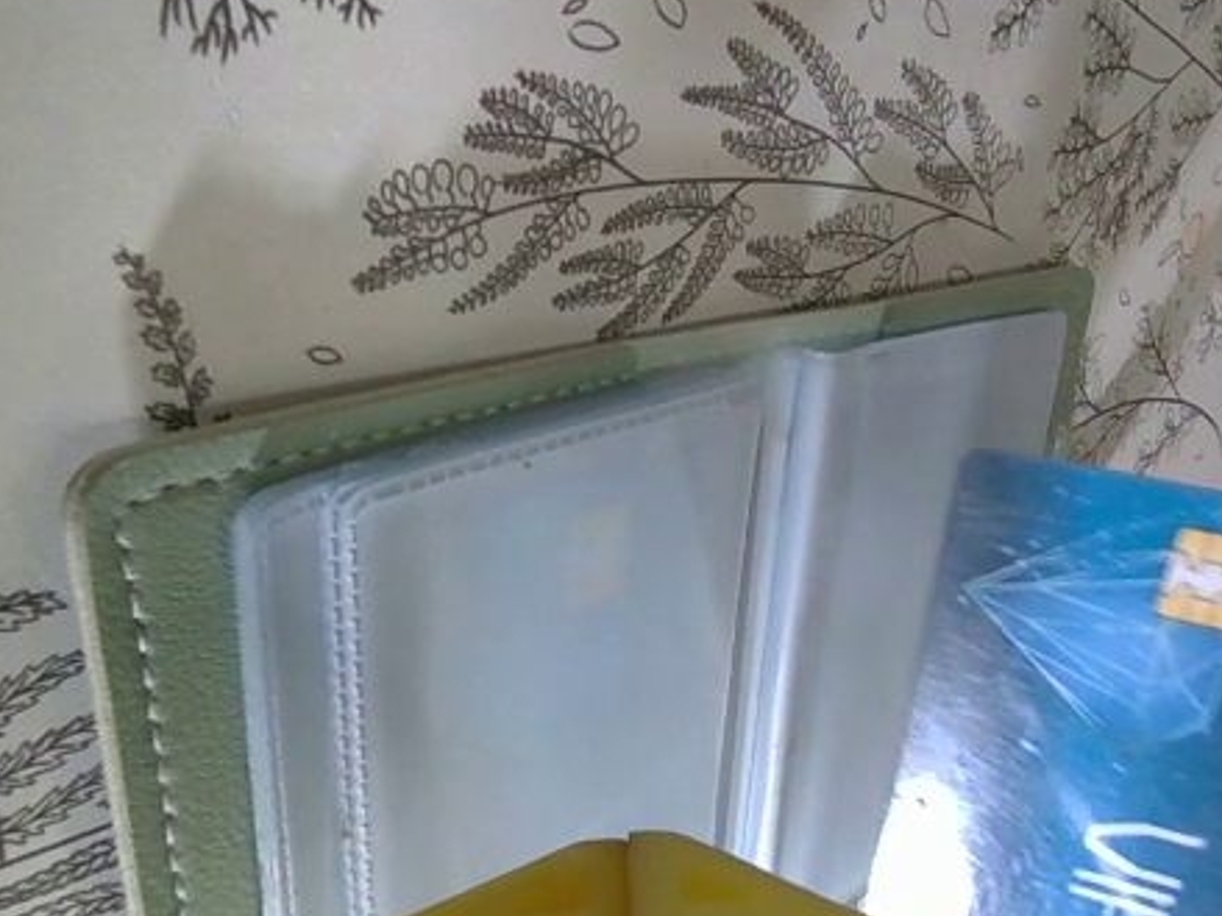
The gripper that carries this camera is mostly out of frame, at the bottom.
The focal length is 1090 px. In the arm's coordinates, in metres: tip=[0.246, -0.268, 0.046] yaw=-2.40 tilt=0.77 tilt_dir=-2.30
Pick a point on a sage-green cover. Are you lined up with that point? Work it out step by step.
Sage-green cover: pixel (151, 508)
Spot straight below the gripper: (447, 760)
Error right in the image ≈ -0.024 m
Error up in the image ≈ 0.034 m
Image right, in the arm's axes = (cos(yaw), sin(yaw)) = (cos(-2.40), sin(-2.40)) = (-0.737, -0.675)
Image up, in the arm's axes = (-sin(yaw), cos(yaw)) = (0.675, -0.737)
Move = error right × image right + error up × image up = -0.024 × (-0.737, -0.675) + 0.034 × (0.675, -0.737) = (0.041, -0.009) m
Target = tip + move = (0.246, -0.268) + (0.041, -0.009) = (0.287, -0.277) m
Length of the move = √(0.041² + (-0.009)²) = 0.042 m
Lined up (within 0.02 m)? 0.042 ≥ 0.02, so no
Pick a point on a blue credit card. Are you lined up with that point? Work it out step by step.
Blue credit card: pixel (1173, 672)
Spot straight below the gripper: (447, 760)
Error right in the image ≈ 0.070 m
Error up in the image ≈ 0.000 m
Image right, in the arm's axes = (cos(yaw), sin(yaw)) = (cos(-2.40), sin(-2.40)) = (-0.737, -0.675)
Image up, in the arm's axes = (-sin(yaw), cos(yaw)) = (0.675, -0.737)
Move = error right × image right + error up × image up = 0.070 × (-0.737, -0.675) + 0.000 × (0.675, -0.737) = (-0.052, -0.047) m
Target = tip + move = (0.246, -0.268) + (-0.052, -0.047) = (0.194, -0.315) m
Length of the move = √((-0.052)² + (-0.047)²) = 0.070 m
Lined up (within 0.02 m)? 0.070 ≥ 0.02, so no
